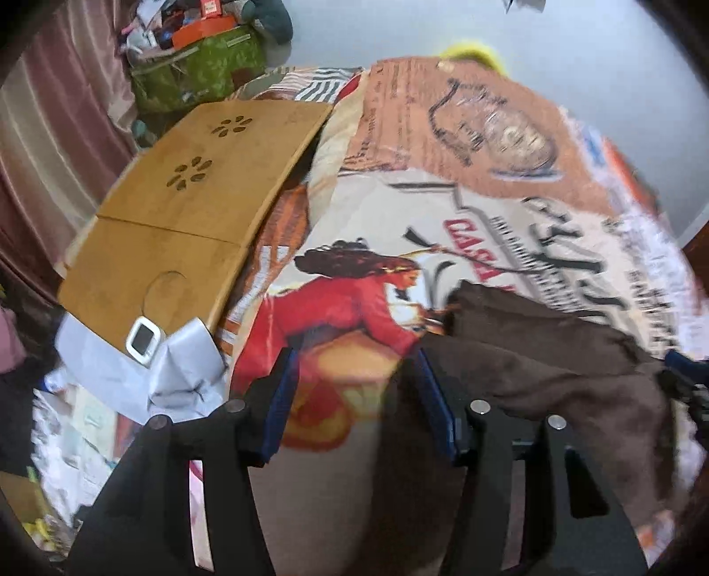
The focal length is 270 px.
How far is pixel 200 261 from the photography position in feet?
0.870

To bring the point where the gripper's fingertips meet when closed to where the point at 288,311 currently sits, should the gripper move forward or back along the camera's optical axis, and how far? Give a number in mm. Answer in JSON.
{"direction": "forward", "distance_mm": 27}

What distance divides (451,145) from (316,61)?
1.177m

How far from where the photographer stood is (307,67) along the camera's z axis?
0.589 metres

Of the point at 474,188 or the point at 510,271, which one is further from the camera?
the point at 474,188

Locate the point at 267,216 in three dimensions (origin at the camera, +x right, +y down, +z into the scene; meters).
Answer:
(-0.112, -0.089, 0.327)

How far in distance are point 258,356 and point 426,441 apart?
0.326ft

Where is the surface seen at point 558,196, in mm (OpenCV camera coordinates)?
(281, -124, 285)

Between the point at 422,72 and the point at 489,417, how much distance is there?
527 mm

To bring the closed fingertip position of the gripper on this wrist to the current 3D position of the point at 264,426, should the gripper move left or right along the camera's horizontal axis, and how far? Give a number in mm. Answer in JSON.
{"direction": "left", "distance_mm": 27}

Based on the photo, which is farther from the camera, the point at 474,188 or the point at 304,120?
the point at 304,120

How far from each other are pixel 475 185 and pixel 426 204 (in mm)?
88

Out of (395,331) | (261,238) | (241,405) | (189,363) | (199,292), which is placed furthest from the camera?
(261,238)

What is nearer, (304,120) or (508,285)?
(508,285)

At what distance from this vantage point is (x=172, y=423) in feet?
0.210

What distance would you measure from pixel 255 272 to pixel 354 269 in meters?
0.161

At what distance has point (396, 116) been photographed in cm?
33.3

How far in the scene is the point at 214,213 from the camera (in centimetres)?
29.3

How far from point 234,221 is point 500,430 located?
0.315m

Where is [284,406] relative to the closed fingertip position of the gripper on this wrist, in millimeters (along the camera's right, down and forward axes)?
(-25, 8, -41)

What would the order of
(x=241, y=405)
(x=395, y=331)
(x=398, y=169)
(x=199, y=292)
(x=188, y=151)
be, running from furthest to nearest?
(x=188, y=151), (x=398, y=169), (x=199, y=292), (x=395, y=331), (x=241, y=405)

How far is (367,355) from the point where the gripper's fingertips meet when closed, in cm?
1.4

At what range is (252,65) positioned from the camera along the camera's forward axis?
2.924 ft

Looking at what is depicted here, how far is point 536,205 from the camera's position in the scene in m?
0.272

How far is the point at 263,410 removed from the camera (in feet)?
0.251

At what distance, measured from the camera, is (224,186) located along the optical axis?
12.33 inches

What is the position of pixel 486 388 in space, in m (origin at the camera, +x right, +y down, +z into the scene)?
(0.065, 0.050, 0.116)
